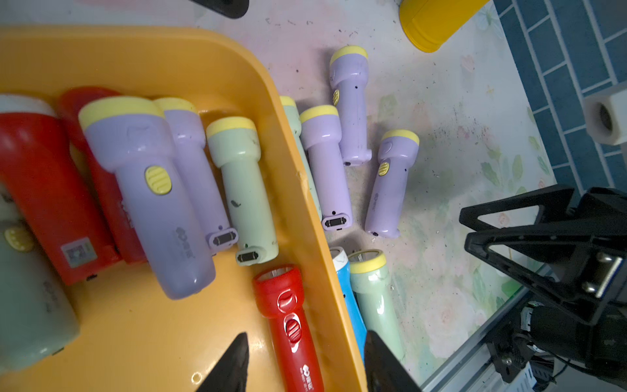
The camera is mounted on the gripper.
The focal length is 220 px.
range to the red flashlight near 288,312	185 millimeters
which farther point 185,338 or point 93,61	Point 185,338
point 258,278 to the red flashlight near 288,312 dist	38 millimeters
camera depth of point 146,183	136 millimeters
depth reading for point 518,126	431 millimeters
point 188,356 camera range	190 millimeters
